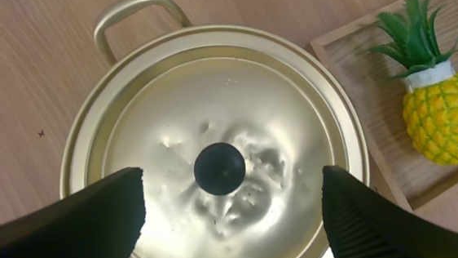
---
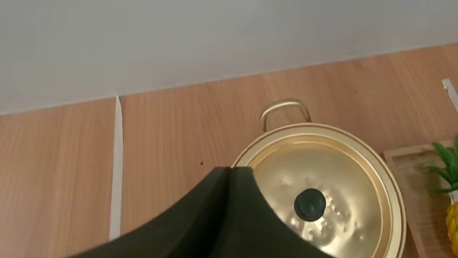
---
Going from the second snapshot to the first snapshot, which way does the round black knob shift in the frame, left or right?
Left
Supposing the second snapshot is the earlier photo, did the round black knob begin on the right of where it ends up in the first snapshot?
Yes
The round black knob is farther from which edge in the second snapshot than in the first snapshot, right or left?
Left
